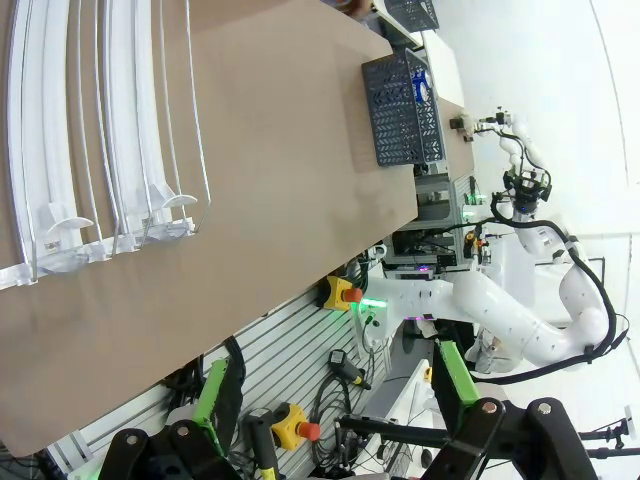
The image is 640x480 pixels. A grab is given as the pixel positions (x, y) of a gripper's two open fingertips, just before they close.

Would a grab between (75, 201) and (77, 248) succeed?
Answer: Yes

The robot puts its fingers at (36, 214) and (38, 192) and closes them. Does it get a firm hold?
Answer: No

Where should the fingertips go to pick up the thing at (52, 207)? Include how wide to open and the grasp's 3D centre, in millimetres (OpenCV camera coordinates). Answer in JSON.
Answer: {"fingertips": [[60, 208], [73, 243]], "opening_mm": 34, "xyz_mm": [-238, -30, 270]}

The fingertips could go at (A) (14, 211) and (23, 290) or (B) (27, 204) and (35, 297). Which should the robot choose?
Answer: B

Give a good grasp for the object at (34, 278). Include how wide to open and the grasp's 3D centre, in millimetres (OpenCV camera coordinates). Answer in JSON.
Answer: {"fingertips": [[17, 250], [42, 248]], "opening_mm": 26, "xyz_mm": [-263, -8, 244]}

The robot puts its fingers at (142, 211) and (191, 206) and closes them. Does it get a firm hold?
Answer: Yes

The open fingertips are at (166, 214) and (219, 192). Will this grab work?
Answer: No

